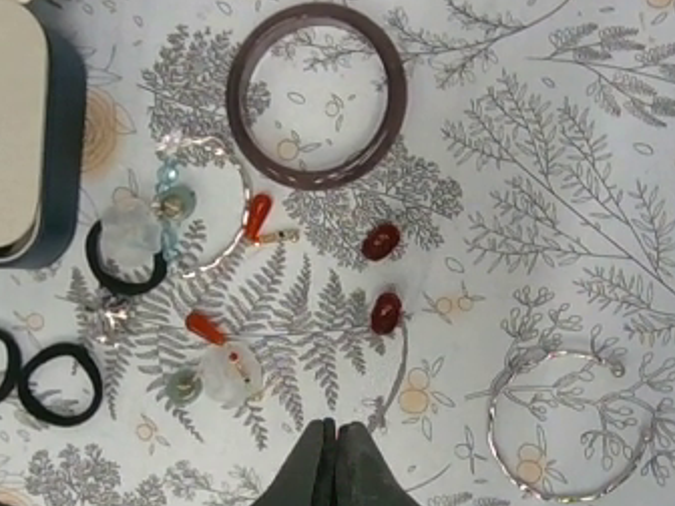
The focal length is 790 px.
Question: If you stretched a string from the spot at (589,155) straight to the spot at (465,280), how long would it be? Round it.
Answer: 7 centimeters

Question: How far is the spot at (268,422) to the spot at (230,418)? Round it.
Answer: 2 centimeters

Question: How much is the distance from the spot at (655,67) to the spot at (43,456)? Round it.
Answer: 32 centimeters

Question: What's the distance from my viewpoint to the spot at (352,179)? Round it.
Answer: 34 centimeters

Question: Quick one: depth of the spot at (43,456)? Round it.
Answer: 37 centimeters

